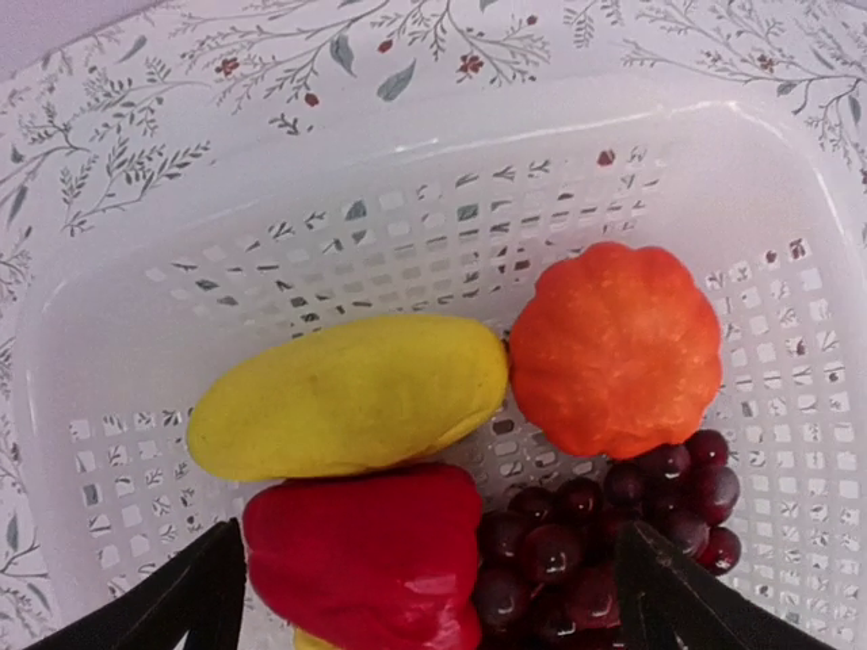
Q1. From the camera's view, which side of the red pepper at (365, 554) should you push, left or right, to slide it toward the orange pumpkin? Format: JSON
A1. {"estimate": "left"}

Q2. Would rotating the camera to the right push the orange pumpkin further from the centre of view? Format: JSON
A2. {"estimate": "no"}

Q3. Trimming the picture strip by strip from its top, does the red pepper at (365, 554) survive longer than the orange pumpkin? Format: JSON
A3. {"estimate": "yes"}

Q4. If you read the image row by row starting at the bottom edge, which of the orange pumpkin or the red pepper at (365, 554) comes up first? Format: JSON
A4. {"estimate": "the red pepper"}

